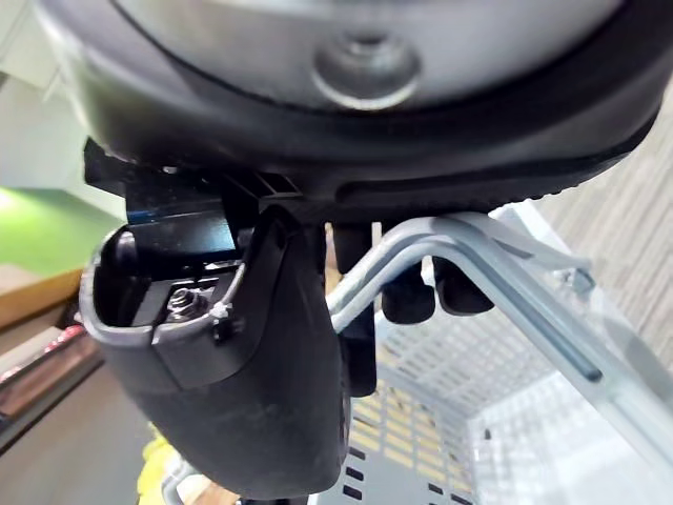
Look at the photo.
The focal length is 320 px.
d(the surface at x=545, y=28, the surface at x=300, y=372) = 2.7 inches.
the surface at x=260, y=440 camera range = 2.5 inches.
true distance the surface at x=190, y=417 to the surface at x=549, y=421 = 15.3 inches.
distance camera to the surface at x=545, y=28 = 1.7 inches.
